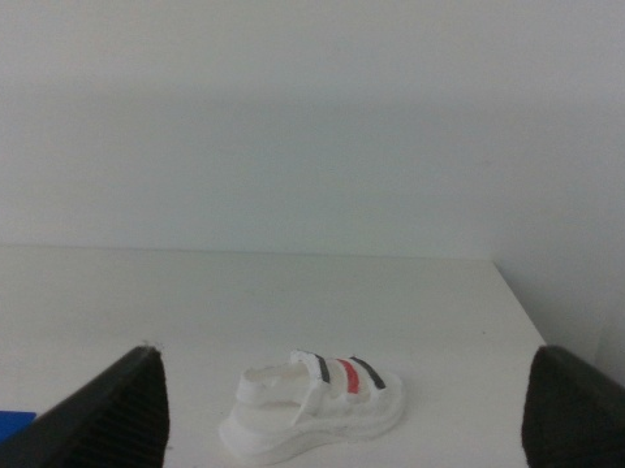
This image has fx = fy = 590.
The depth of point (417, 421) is 41 cm.
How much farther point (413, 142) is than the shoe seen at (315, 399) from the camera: 23 cm.
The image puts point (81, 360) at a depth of 46 cm.
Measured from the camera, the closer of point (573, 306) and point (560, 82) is point (560, 82).
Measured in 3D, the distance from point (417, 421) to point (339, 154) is 30 cm.
